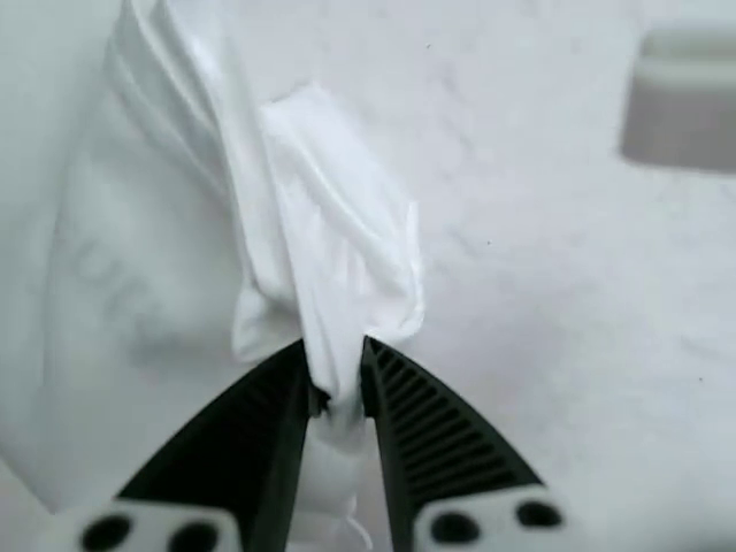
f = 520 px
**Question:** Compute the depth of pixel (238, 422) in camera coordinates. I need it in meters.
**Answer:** About 0.094 m.

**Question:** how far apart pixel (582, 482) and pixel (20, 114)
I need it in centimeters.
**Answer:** Close to 26.7 cm.

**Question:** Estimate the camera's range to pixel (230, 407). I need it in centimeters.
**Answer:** Roughly 9.8 cm.

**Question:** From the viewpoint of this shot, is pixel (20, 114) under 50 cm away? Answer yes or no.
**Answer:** Yes

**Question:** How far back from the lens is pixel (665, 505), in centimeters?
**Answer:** Looks like 21.7 cm.

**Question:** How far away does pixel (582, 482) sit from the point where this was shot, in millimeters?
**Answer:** I'd say 216 mm.

